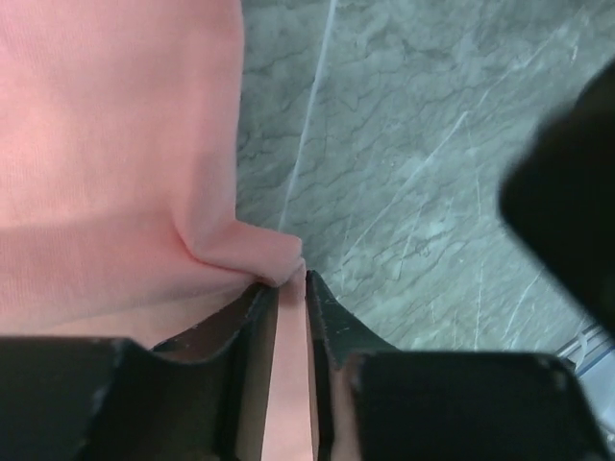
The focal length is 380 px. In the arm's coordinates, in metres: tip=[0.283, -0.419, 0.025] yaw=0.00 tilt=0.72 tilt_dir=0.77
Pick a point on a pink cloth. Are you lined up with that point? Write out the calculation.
Pink cloth: pixel (125, 242)
Spot straight below the gripper: (291, 277)
Error right in the image ~ -0.056 m
Error up in the image ~ 0.028 m
Image right, in the arm's axes = (cos(yaw), sin(yaw)) = (cos(0.00), sin(0.00)) = (1.000, 0.000)
Image up, in the arm's axes = (-sin(yaw), cos(yaw)) = (0.000, 1.000)
Move = error right * image right + error up * image up = -0.056 * (1.000, 0.000) + 0.028 * (0.000, 1.000) = (-0.056, 0.028) m
Goal = tip + move = (0.283, -0.419) + (-0.056, 0.028) = (0.227, -0.391) m
Length of the move = sqrt((-0.056)**2 + 0.028**2) = 0.063 m
Lined up (within 0.02 m)? 0.063 >= 0.02, so no
